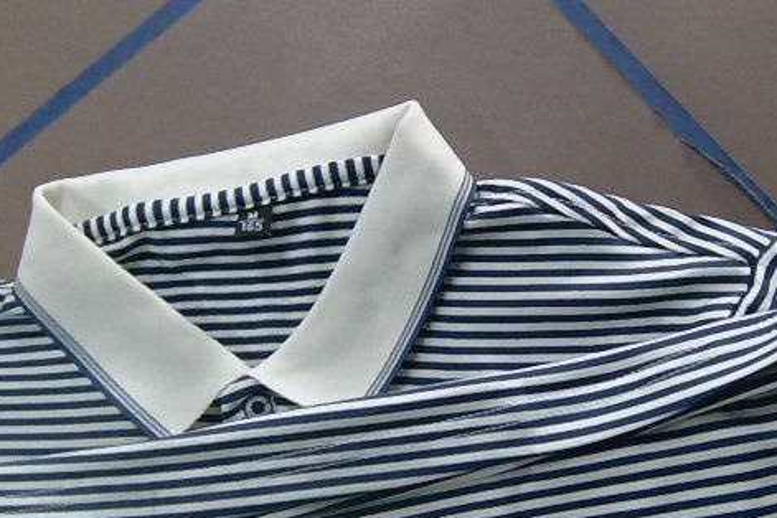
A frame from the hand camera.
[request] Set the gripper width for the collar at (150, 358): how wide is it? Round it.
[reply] Somewhere near 10 cm.
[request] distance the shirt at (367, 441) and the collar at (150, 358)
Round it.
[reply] It comes to 9 cm.
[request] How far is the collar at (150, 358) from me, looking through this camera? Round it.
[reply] The depth is 30 cm.
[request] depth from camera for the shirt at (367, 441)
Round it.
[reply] Depth: 29 cm.
